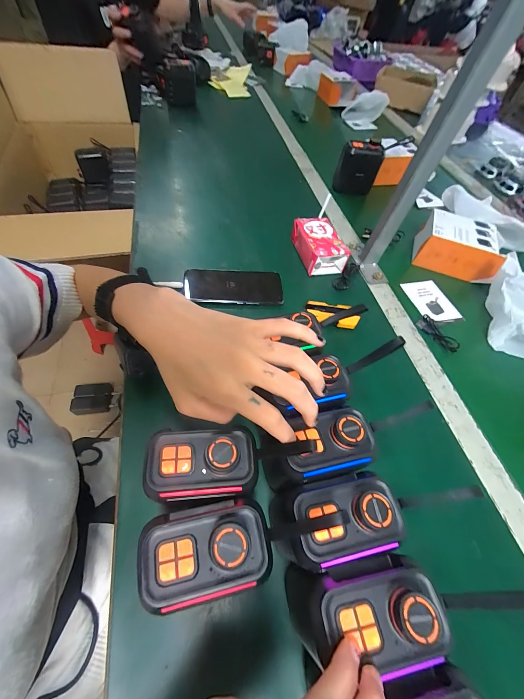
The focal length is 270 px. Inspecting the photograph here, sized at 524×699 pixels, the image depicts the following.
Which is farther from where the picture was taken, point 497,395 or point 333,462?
point 497,395

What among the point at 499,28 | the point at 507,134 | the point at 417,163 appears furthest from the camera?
the point at 507,134

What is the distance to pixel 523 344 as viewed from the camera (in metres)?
0.443

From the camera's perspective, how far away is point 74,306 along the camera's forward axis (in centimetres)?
28.2

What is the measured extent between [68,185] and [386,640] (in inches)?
53.61

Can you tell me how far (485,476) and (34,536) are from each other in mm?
445

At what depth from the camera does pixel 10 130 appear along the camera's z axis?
2.899ft

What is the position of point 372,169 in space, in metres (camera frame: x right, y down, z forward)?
(0.247, -0.404, 0.650)

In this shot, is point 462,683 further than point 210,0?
No

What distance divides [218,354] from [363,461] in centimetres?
14.8

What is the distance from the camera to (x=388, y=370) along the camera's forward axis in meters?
0.416

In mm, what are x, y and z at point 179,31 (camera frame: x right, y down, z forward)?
(-385, -1439, 1291)

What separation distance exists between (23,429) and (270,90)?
1.407m

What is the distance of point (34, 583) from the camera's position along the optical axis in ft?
0.566

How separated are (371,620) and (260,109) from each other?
3.982ft

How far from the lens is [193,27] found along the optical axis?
48.75 inches

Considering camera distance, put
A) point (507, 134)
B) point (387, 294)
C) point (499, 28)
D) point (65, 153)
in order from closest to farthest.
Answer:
point (499, 28) < point (387, 294) < point (65, 153) < point (507, 134)

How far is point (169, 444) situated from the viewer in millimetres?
201

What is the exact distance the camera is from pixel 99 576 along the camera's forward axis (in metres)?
0.287

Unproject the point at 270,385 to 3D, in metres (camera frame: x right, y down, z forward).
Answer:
(0.005, 0.026, 0.181)

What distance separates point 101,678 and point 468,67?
0.763 meters

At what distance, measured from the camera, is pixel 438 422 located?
0.350 metres

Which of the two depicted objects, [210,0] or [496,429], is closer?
[496,429]
